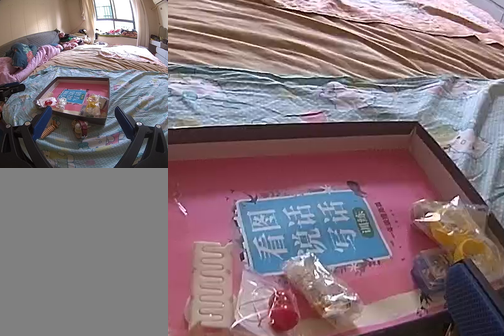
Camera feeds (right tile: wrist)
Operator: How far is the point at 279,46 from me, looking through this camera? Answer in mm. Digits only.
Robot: 626
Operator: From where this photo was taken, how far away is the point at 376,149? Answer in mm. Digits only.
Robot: 448
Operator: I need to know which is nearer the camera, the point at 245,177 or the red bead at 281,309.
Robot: red bead at 281,309
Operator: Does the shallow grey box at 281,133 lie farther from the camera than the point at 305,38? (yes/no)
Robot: No
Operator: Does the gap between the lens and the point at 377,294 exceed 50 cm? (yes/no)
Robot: No
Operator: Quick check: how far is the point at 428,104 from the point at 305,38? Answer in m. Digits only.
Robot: 0.269
